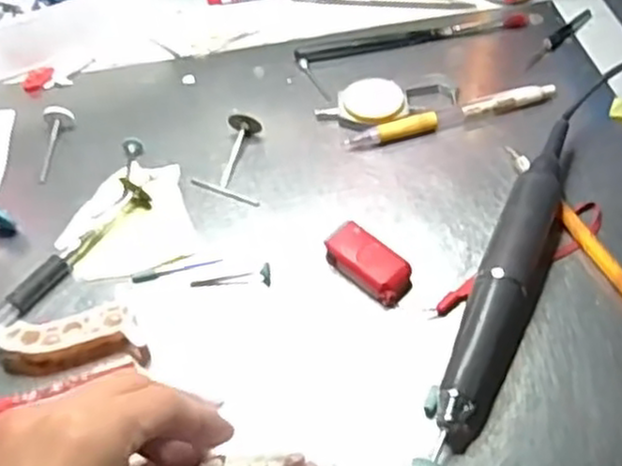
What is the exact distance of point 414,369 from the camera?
0.354 metres

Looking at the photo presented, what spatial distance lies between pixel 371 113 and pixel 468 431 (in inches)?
7.93

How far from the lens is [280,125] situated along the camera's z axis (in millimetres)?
460

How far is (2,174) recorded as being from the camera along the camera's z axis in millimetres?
450

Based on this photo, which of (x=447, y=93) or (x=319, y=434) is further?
(x=447, y=93)

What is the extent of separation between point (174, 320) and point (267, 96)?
0.566 ft

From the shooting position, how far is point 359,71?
1.580 ft

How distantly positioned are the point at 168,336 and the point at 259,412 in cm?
5.7

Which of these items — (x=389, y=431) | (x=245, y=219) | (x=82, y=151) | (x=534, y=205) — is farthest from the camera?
(x=82, y=151)

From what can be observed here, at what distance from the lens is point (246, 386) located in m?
0.358

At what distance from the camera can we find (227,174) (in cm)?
43.3

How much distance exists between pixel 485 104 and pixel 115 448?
0.973 feet

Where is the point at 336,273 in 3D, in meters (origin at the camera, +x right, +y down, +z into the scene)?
(0.015, 0.021, 0.388)

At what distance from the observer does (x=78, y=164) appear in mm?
453

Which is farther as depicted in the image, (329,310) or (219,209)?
(219,209)

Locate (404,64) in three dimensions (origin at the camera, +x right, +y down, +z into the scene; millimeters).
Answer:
(63, -114, 478)

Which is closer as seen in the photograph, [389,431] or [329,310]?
[389,431]

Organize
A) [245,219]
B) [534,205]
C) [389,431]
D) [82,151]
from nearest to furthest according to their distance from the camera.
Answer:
1. [389,431]
2. [534,205]
3. [245,219]
4. [82,151]

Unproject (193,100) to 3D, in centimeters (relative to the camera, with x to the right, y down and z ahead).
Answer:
(-7.3, -8.6, 48.2)

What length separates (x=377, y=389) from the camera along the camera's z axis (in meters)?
0.353

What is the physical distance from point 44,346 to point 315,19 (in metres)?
0.288

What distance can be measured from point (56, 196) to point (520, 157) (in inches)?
10.43

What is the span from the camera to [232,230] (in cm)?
41.0
